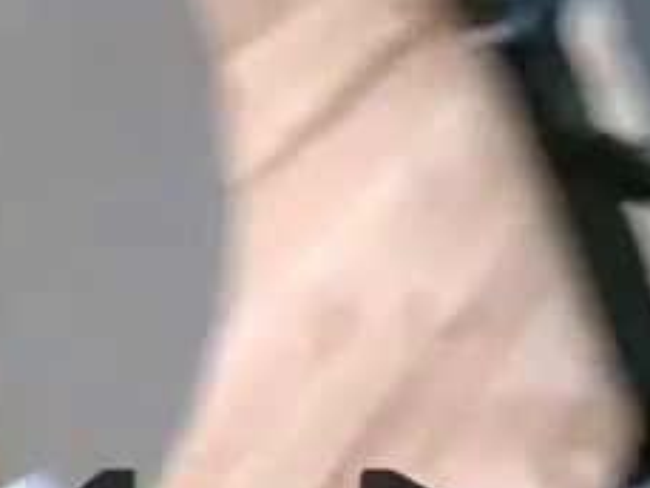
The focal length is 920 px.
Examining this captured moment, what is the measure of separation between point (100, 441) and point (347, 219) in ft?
0.62

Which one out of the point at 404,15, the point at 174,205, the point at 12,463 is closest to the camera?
the point at 12,463

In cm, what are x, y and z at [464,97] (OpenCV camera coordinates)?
(7.8, -8.4, 57.4)

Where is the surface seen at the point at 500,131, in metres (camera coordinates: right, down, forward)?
(0.104, -0.067, 0.602)

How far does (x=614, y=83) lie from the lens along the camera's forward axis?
745mm

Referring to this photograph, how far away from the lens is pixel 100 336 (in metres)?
0.33

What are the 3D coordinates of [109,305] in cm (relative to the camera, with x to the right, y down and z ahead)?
(-8.1, 2.3, 33.7)

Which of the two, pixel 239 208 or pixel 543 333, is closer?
pixel 239 208

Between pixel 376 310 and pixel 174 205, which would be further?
pixel 376 310

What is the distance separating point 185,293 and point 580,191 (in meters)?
0.35

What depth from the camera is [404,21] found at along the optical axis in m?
0.54

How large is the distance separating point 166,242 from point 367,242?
137 mm

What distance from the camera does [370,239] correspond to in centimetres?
47.5

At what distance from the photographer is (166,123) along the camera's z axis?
379 mm

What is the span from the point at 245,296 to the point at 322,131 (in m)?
0.10

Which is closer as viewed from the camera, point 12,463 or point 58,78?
point 12,463

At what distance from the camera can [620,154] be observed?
0.61m

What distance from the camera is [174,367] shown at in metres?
0.36

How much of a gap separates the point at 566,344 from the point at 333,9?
276mm

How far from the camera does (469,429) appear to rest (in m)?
0.52

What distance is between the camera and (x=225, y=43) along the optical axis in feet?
1.37

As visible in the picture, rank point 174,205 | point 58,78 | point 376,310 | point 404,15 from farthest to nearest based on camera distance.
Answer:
point 404,15, point 376,310, point 174,205, point 58,78
